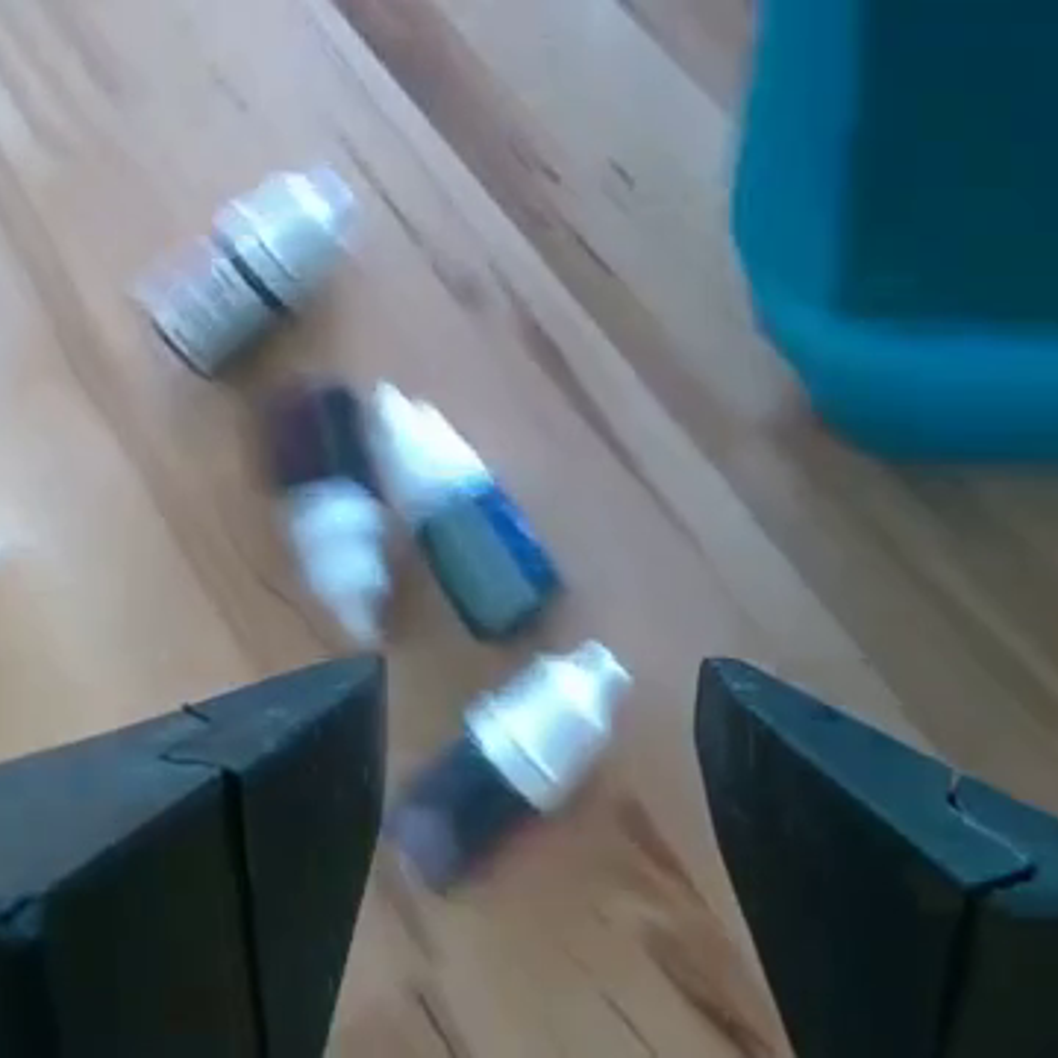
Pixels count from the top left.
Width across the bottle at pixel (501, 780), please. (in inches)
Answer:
0.8 inches.
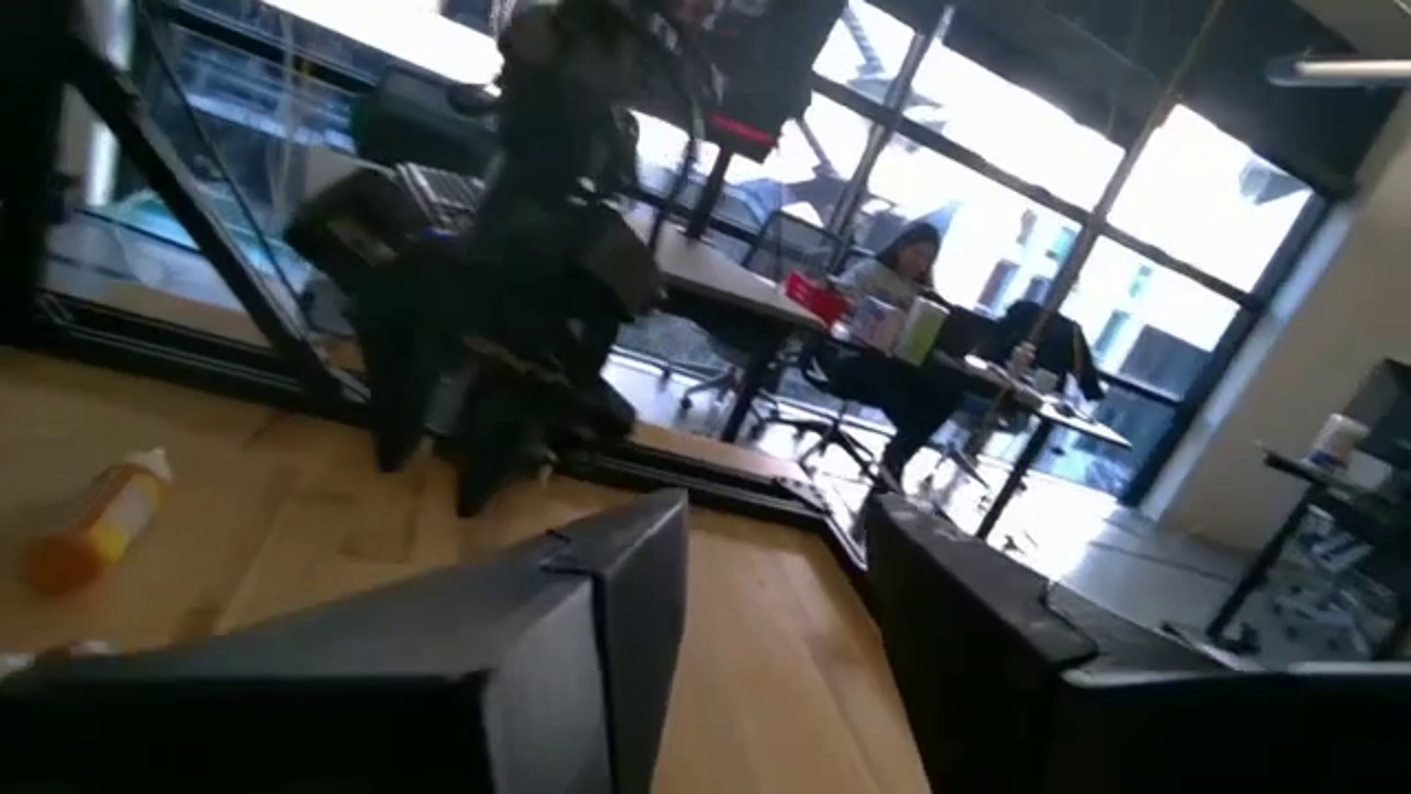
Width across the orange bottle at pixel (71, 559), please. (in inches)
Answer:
1.2 inches.
